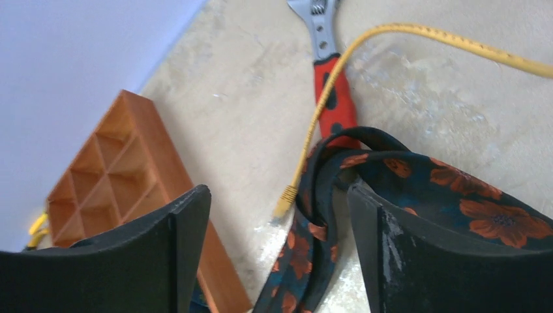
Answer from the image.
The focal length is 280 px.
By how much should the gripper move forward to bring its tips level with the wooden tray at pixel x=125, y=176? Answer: 16 centimeters
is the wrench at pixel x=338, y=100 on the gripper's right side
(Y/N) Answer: Y
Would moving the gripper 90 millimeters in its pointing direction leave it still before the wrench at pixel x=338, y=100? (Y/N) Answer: Y
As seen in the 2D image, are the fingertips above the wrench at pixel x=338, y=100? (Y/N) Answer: N
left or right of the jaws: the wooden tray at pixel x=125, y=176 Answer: left
